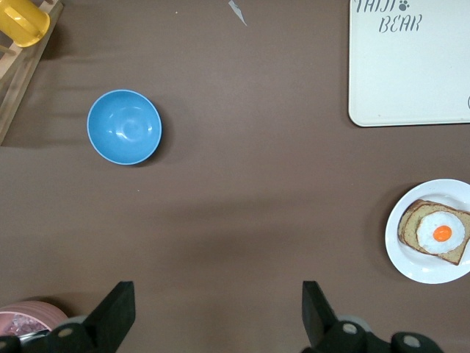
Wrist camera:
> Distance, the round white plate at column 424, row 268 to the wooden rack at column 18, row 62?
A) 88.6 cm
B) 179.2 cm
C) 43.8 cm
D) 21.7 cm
A
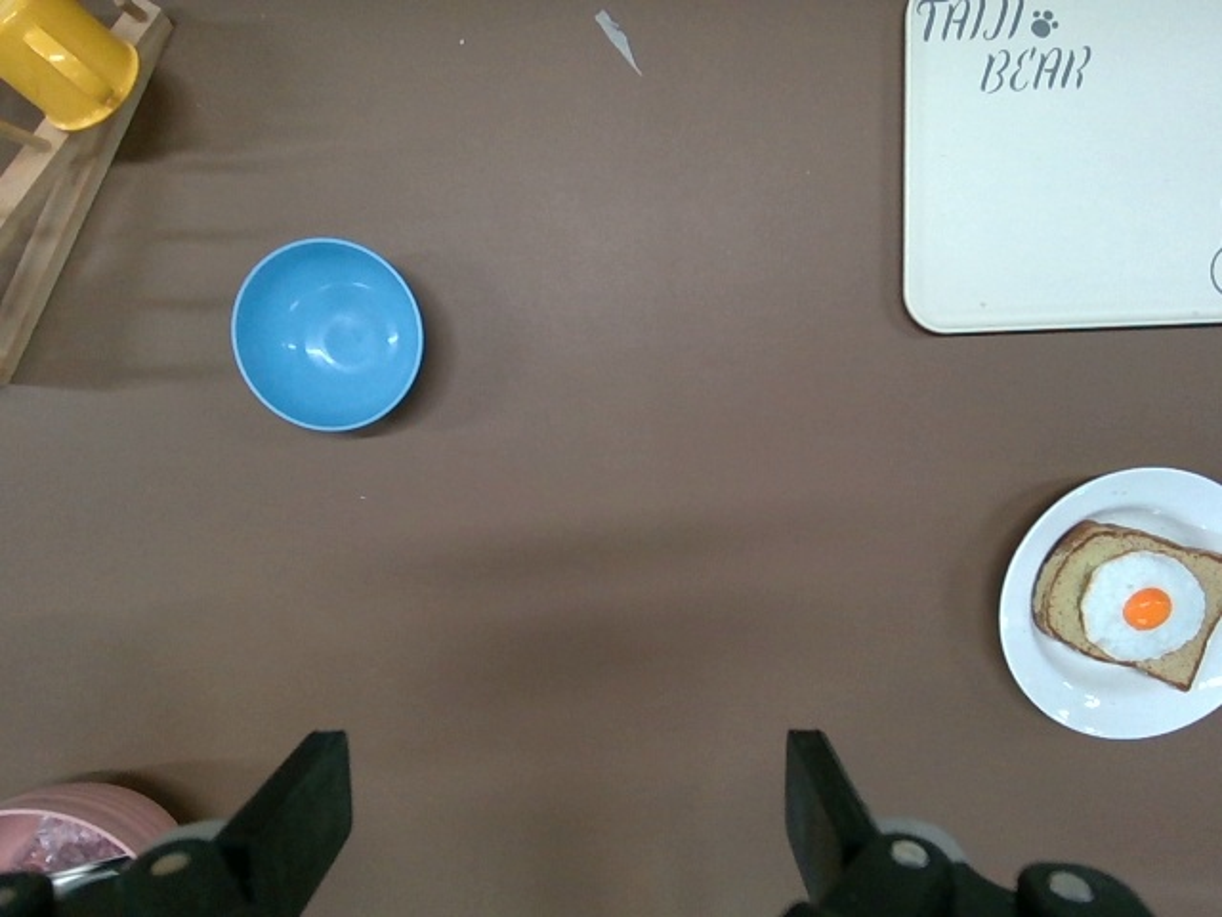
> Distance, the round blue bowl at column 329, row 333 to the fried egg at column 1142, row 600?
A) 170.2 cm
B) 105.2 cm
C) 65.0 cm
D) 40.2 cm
C
